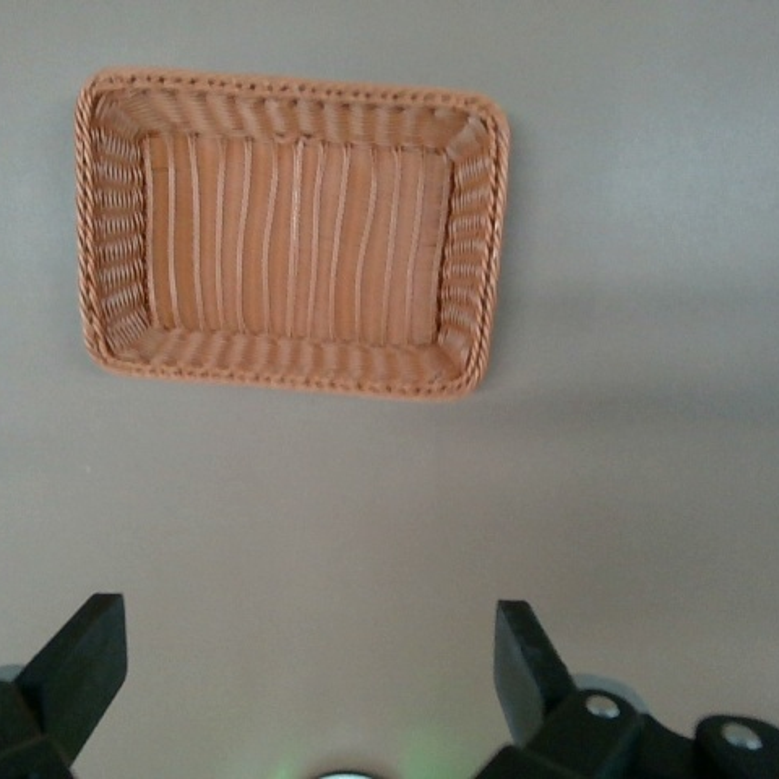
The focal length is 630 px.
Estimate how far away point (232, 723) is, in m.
0.681
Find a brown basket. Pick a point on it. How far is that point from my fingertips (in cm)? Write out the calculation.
Where the fingertips would meet: pixel (311, 634), depth: about 16.4 cm
Brown basket: pixel (286, 231), depth: about 56.6 cm
Ahead = object depth - fingertip depth = 56.6 - 16.4 = 40.2 cm
Right of the fingertips: about -4.8 cm
Down from the fingertips: about -21.1 cm
Distance = sqrt(ahead^2 + right^2 + down^2) = sqrt(40.2^2 + (-4.8)^2 + (-21.1)^2) = 45.7 cm
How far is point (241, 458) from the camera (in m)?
0.614
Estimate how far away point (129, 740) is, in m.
0.690
